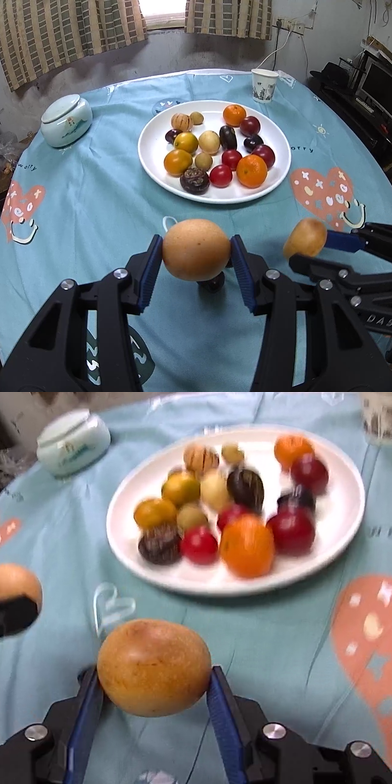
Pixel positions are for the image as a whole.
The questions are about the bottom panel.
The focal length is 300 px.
breadth of the similar brown fruit located at (153, 667): 4.1cm
